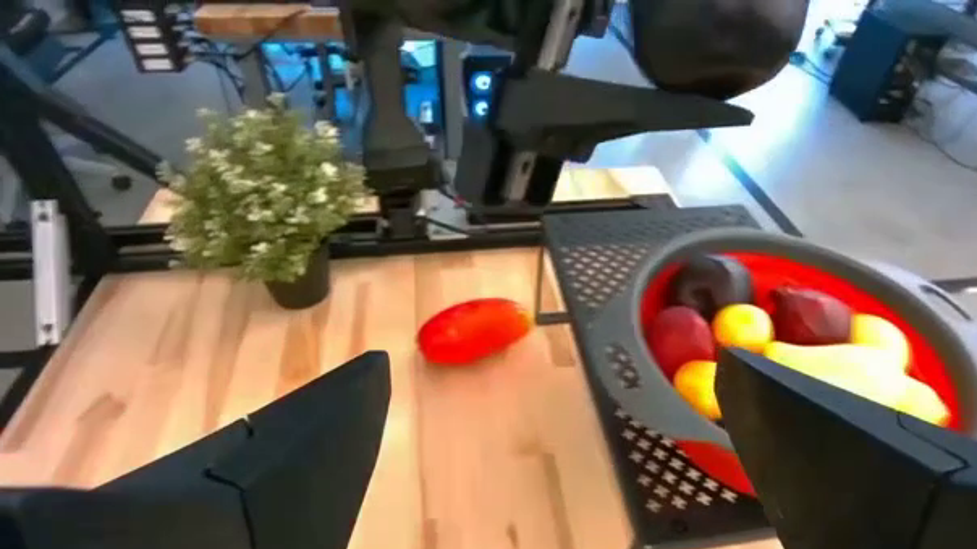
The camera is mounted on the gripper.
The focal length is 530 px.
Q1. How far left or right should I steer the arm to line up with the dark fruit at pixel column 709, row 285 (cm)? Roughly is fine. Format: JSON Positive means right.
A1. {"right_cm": 11}

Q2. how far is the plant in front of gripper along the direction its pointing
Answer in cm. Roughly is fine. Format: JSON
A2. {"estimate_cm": 36}

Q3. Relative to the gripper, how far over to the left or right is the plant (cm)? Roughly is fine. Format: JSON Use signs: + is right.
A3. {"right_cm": -22}

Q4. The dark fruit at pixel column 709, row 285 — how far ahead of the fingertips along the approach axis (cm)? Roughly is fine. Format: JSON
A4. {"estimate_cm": 21}

